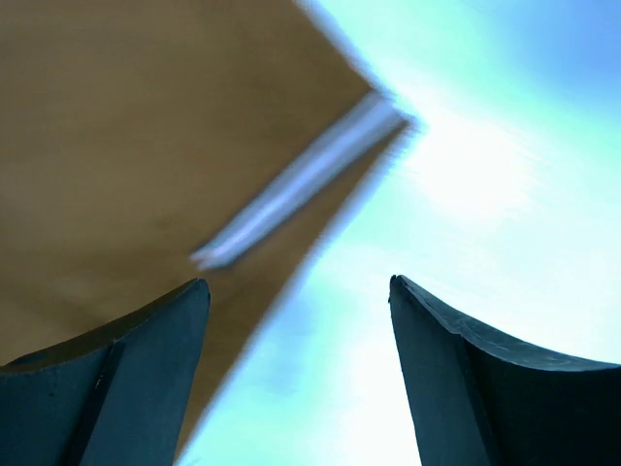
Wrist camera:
Query: camera to the trousers seen at (126, 126) distance pls
Round it.
Result: 21 cm.
Query: Checking: how far is the surface at (309, 215) from my camera right now? Round it.
Result: 22 cm.
Query: For this image, determine the depth of the surface at (24, 366). Round it.
Result: 7 cm.
Query: What's the camera's distance to the surface at (523, 204)? Round it.
Result: 22 cm.
Query: Looking at this photo, what's the depth of the surface at (405, 92)? Round it.
Result: 21 cm.
Query: What's the length of the vector from the trousers seen at (126, 126) to the surface at (465, 358)? Round it.
Result: 20 cm.
